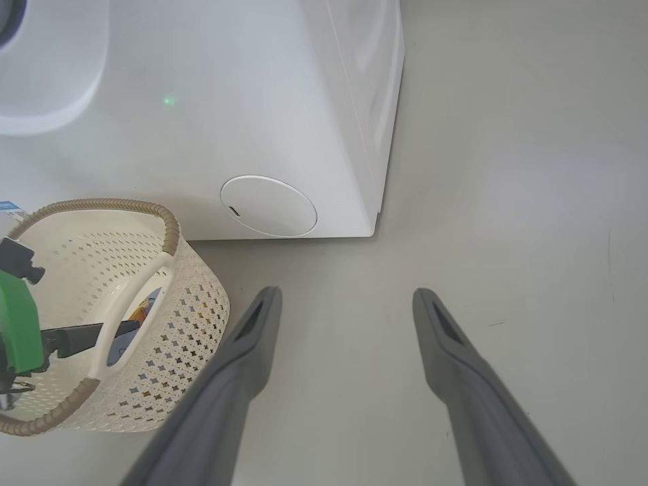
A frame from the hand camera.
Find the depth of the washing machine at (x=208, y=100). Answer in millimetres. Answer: Maybe 262 millimetres.
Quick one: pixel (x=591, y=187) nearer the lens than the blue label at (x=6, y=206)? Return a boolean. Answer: true
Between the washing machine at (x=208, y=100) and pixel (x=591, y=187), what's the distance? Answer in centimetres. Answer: 40.2 centimetres
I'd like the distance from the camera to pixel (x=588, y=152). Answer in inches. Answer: Depth: 14.8 inches.
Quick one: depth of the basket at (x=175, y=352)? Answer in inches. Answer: The depth is 12.6 inches.
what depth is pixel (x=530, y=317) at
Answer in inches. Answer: Estimated at 11.9 inches.
